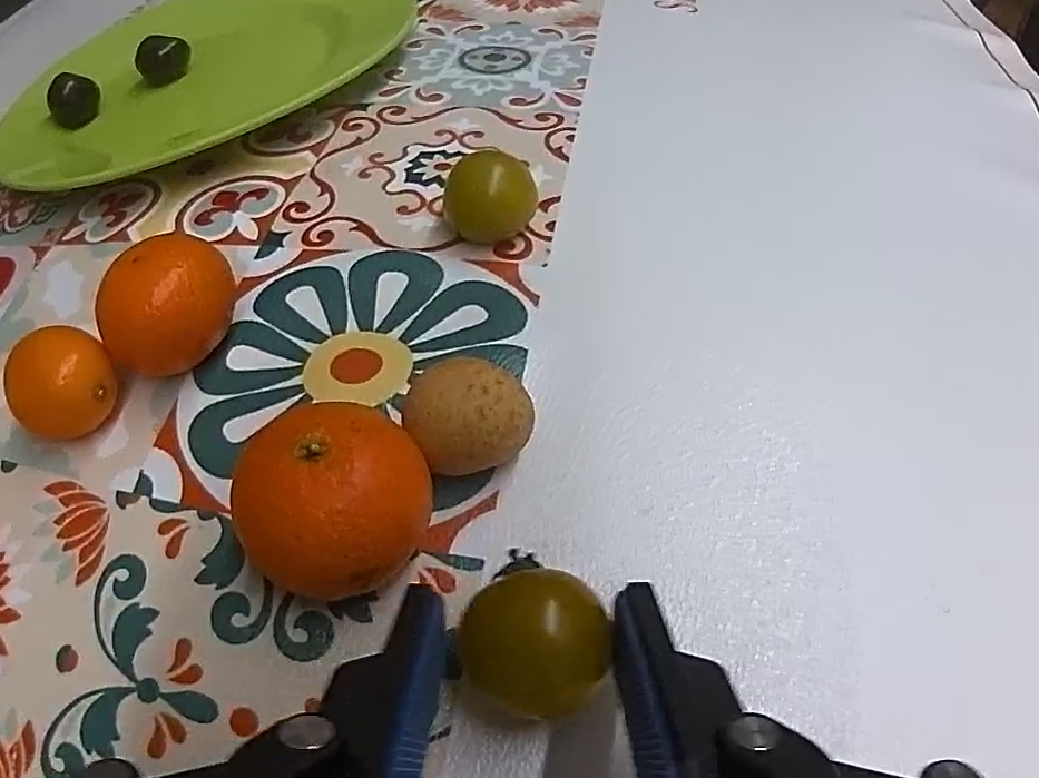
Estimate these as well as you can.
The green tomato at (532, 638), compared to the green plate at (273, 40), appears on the right side in the image.
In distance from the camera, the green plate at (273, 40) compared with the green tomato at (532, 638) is farther.
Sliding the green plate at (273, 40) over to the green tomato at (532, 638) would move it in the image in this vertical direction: down.
